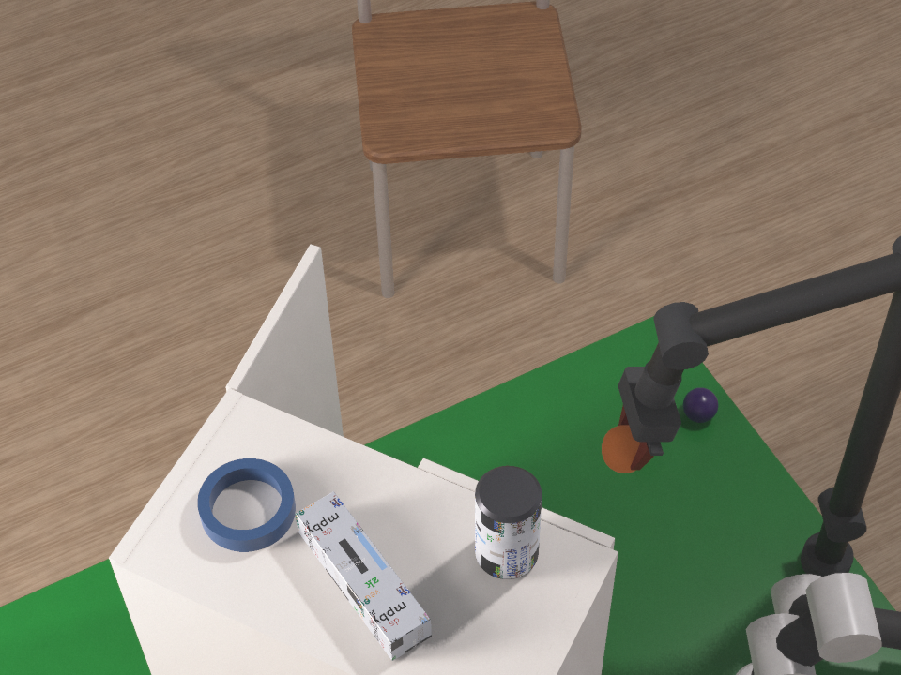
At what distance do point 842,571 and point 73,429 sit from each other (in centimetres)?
167.4

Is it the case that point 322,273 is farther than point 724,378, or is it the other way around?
point 724,378

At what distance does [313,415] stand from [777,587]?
28.14 inches

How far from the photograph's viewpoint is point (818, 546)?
7.981 ft

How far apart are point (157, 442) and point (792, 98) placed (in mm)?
1735

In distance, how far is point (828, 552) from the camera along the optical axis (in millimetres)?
2421

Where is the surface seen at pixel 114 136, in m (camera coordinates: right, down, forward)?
(-0.804, -0.481, 3.899)

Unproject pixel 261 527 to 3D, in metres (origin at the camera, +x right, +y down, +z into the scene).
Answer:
(-0.197, 0.198, 1.696)

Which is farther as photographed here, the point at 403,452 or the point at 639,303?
the point at 639,303

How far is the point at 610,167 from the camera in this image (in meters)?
3.82

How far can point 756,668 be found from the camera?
2204 mm

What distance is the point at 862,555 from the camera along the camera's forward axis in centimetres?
318.9

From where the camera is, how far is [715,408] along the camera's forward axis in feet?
8.57

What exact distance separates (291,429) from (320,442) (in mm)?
37

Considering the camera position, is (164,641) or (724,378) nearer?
(164,641)

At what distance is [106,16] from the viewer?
4154 mm

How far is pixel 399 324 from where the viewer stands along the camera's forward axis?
354.6 centimetres

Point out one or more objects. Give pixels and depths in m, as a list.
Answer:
- box [363, 576]: 1.643 m
- ball [700, 405]: 2.603 m
